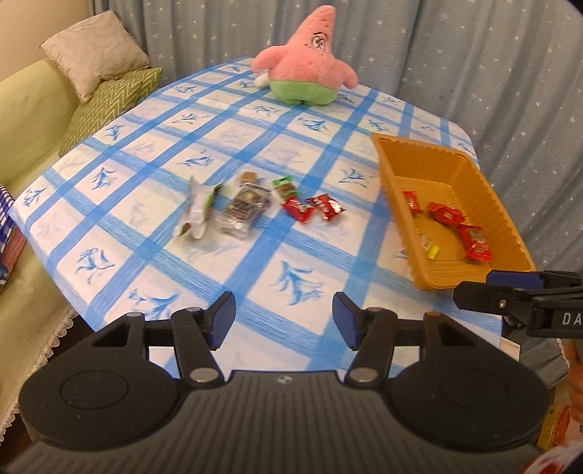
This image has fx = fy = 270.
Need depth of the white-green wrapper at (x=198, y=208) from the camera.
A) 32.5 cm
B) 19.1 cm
A
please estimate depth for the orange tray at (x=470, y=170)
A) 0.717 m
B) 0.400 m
B
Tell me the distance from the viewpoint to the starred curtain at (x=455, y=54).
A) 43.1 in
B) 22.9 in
B
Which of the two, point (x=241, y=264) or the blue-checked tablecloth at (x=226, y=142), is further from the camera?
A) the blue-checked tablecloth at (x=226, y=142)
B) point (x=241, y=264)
A
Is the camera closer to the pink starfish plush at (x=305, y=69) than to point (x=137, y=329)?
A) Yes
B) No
B
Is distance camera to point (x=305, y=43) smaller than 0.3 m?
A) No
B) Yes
A
